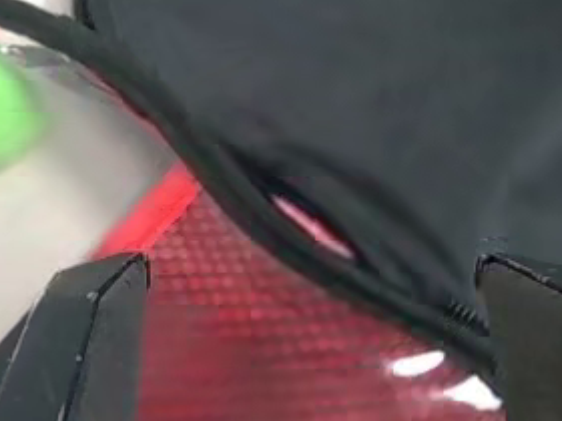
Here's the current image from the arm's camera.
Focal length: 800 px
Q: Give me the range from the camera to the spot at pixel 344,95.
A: Approx. 217 mm.
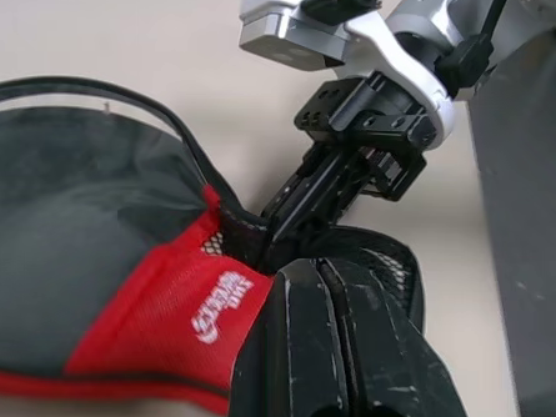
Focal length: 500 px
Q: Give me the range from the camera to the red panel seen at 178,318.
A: Approx. 202 mm.
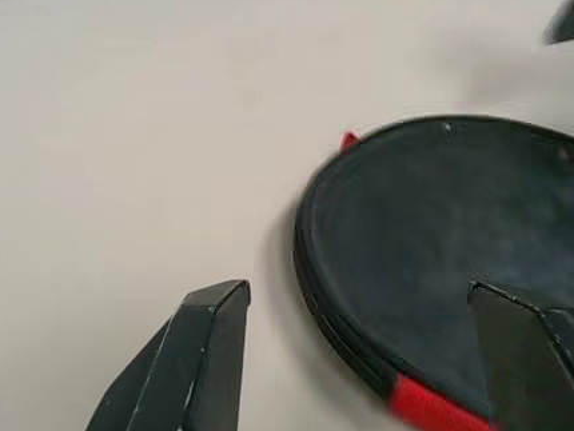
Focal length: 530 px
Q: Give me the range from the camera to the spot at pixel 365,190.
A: Approx. 233 mm.
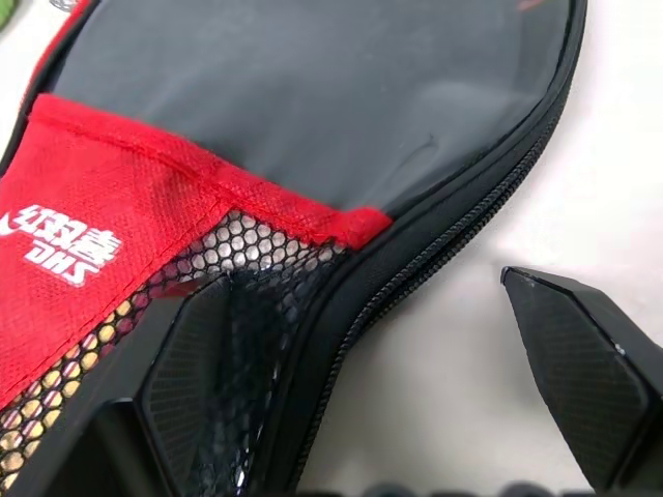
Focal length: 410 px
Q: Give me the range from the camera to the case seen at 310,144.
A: Approx. 113 mm.
